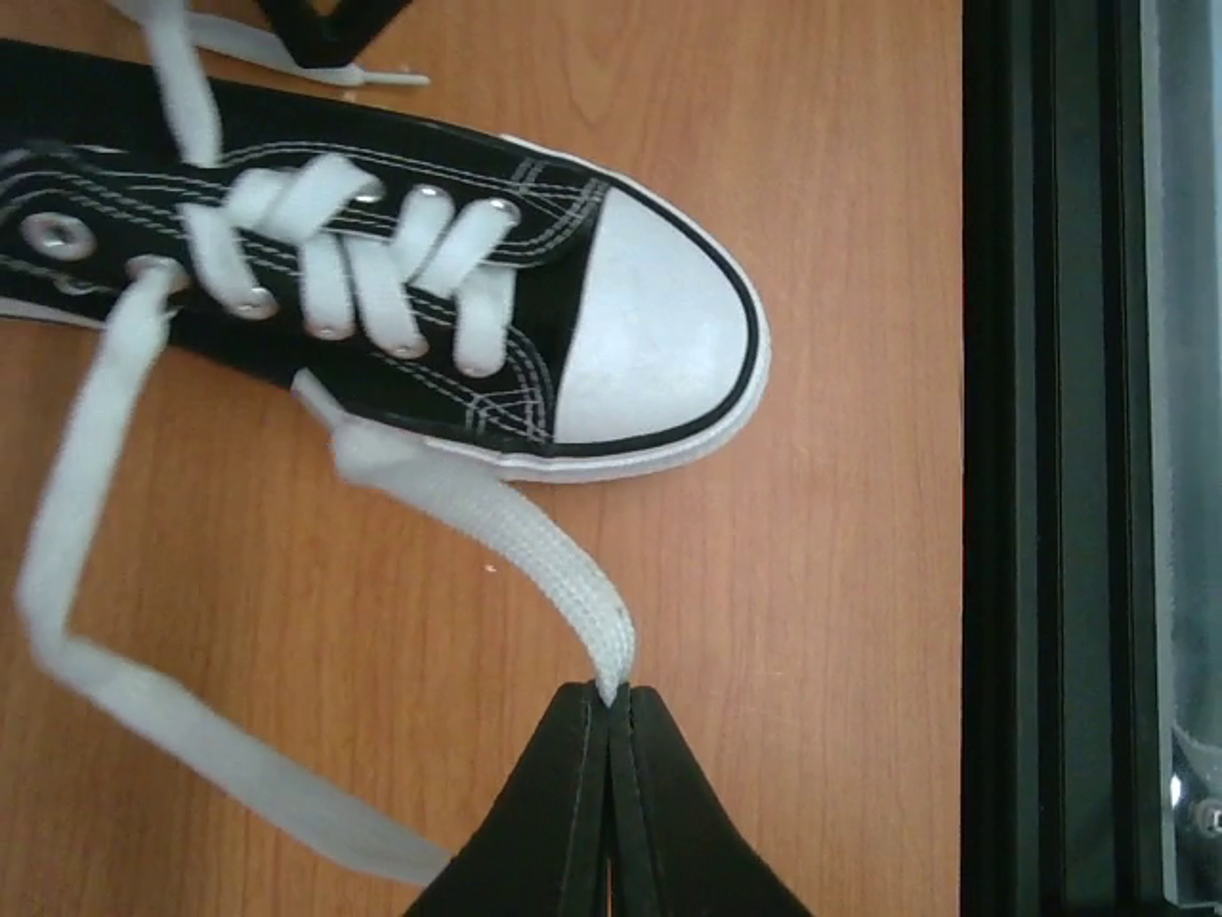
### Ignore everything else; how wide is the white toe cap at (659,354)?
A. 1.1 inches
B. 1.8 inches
B

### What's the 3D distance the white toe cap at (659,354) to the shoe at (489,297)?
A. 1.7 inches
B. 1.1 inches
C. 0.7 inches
A

